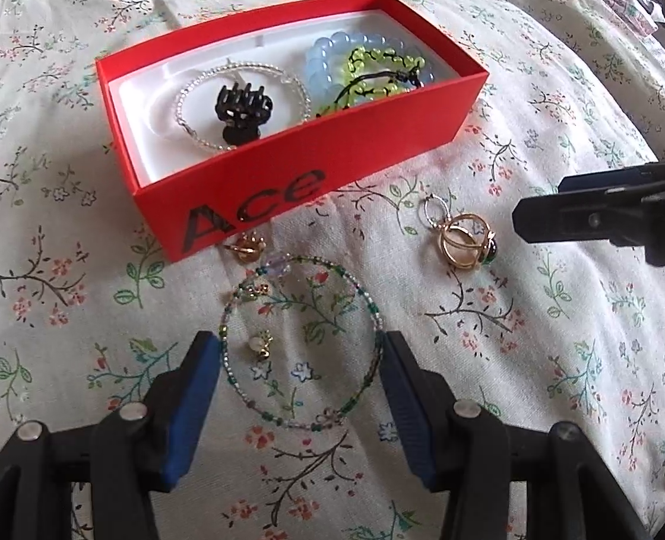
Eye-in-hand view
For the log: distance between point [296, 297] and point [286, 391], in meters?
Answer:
About 0.042 m.
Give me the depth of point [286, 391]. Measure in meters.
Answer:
About 0.146 m.
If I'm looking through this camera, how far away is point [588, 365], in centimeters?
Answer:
About 15.4 cm.
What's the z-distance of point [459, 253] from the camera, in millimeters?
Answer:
About 179 mm.
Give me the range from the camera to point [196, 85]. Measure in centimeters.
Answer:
About 15.4 cm.
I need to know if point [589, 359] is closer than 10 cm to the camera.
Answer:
No.
